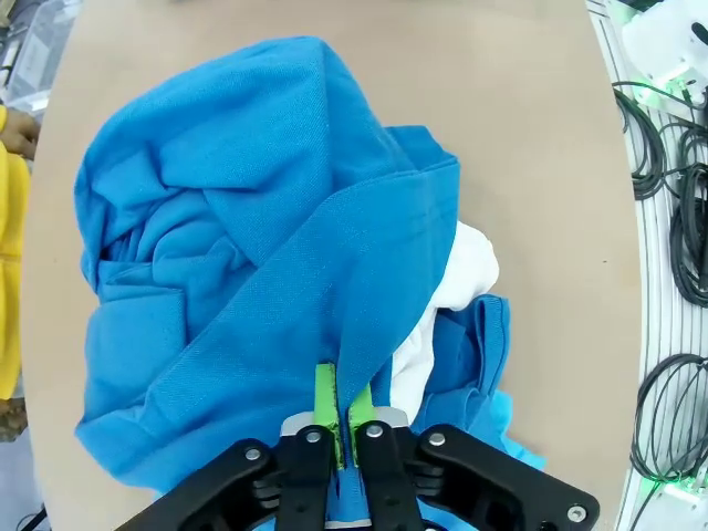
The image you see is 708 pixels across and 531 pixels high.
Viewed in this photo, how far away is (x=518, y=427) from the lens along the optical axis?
0.303 metres

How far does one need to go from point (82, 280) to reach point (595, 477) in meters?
0.509

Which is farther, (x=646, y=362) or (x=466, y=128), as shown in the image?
(x=646, y=362)

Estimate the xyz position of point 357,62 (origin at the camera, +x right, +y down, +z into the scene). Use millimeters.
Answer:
(4, -180, 318)

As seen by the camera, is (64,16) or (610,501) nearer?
(610,501)

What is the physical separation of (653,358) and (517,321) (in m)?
0.364

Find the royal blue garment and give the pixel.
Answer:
(245,211)

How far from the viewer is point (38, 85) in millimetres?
1128

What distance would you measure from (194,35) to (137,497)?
424mm

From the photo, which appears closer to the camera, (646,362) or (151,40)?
(151,40)

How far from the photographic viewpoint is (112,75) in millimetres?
303

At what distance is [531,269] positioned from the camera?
12.38 inches

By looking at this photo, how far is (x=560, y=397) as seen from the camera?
1.009ft

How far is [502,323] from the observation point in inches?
9.00

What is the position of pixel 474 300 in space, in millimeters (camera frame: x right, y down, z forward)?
(70, 19, 227)

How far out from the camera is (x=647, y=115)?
0.485 meters

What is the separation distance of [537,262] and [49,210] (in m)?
0.438

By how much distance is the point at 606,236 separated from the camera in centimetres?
32.3
